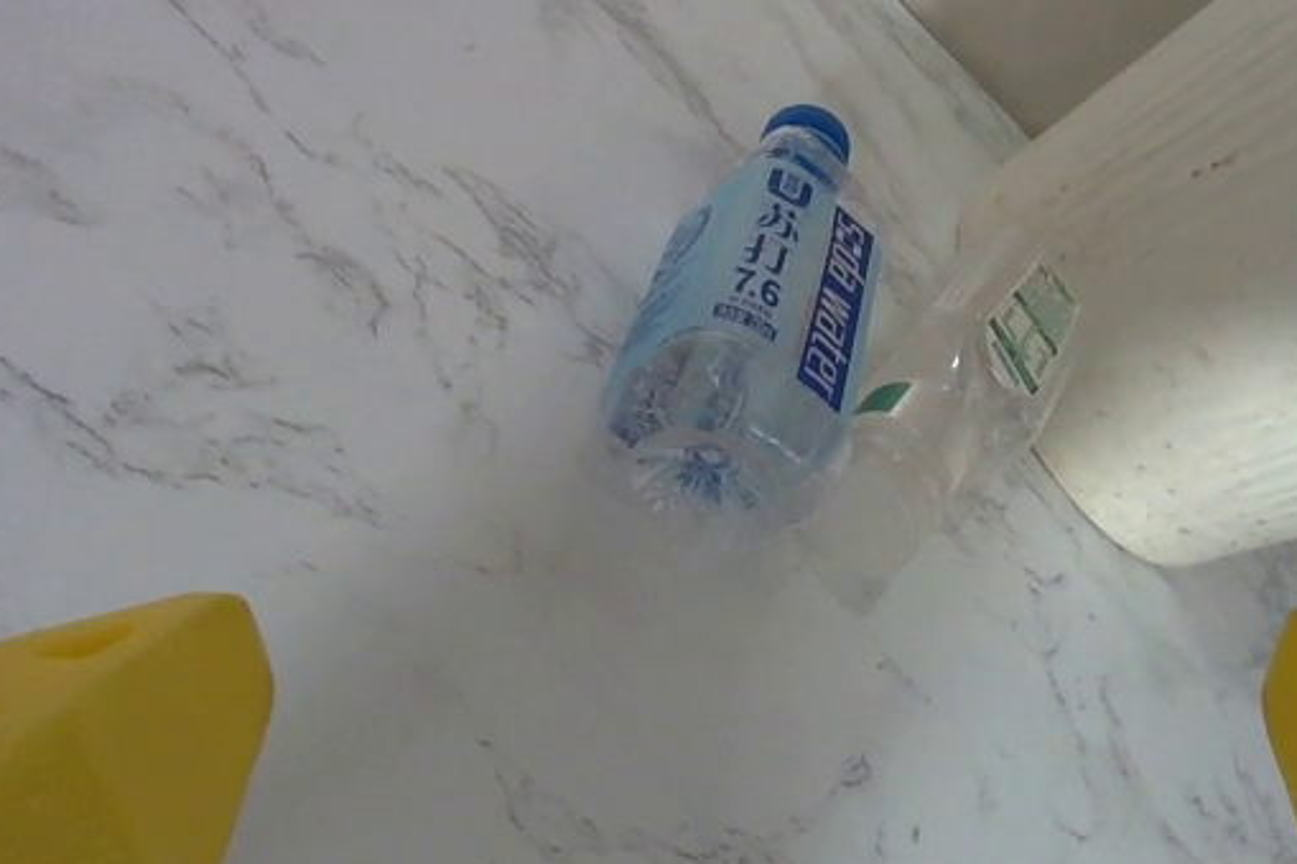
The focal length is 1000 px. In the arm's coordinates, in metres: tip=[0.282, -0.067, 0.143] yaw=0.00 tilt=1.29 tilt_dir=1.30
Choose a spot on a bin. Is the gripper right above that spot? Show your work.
Bin: pixel (1270, 324)
Where the gripper would land: (246, 849)
Error right in the picture ≈ 0.258 m
Error up in the picture ≈ 0.194 m
Picture right, in the arm's axes = (cos(yaw), sin(yaw)) = (cos(0.00), sin(0.00)) = (1.000, 0.000)
Picture up, in the arm's axes = (-sin(yaw), cos(yaw)) = (0.000, 1.000)
Move = error right × picture right + error up × picture up = 0.258 × (1.000, 0.000) + 0.194 × (0.000, 1.000) = (0.258, 0.194) m
Goal = tip + move = (0.282, -0.067) + (0.258, 0.194) = (0.540, 0.127) m
Distance to move = √(0.258² + 0.194²) = 0.323 m
Lined up (within 0.02 m)? 0.323 ≥ 0.02, so no
